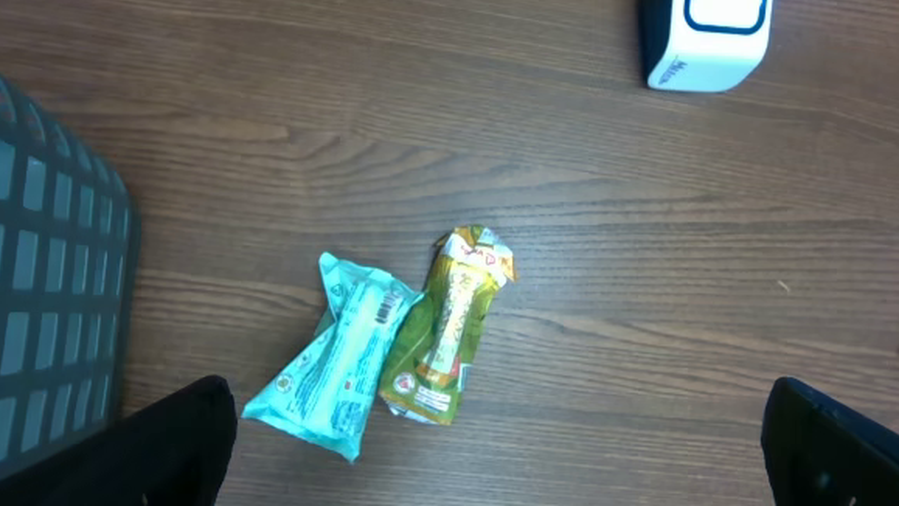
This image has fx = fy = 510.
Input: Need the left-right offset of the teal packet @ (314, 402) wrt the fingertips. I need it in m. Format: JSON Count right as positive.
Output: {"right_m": -0.118}
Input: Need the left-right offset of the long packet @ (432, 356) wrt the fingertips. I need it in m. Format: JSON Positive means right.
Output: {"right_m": -0.041}
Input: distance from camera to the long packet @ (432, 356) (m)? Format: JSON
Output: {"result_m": 0.348}
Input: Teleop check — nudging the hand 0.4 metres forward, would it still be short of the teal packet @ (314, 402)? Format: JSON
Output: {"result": false}
